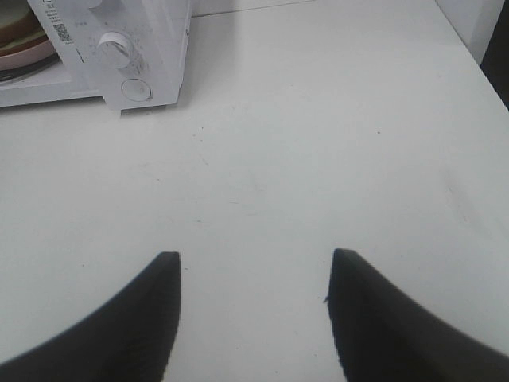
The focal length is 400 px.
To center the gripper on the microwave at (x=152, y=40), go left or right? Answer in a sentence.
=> The side of the gripper that the microwave at (x=152, y=40) is on is the left.
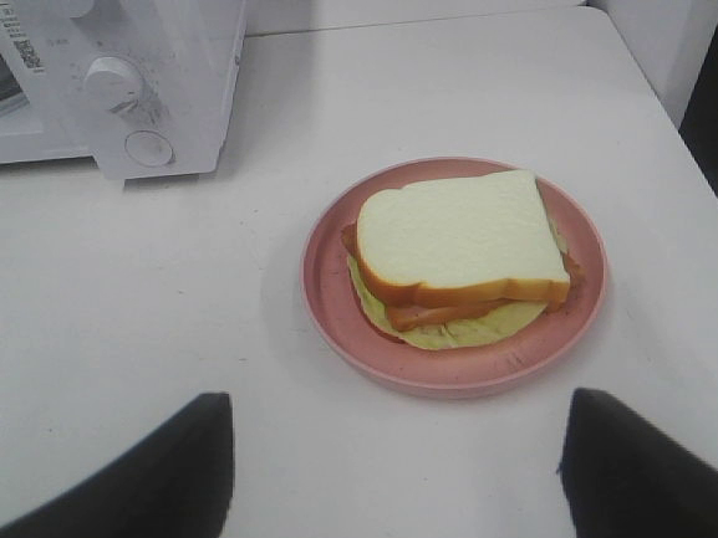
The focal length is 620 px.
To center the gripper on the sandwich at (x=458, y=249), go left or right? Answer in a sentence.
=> The side of the gripper that the sandwich at (x=458, y=249) is on is the right.
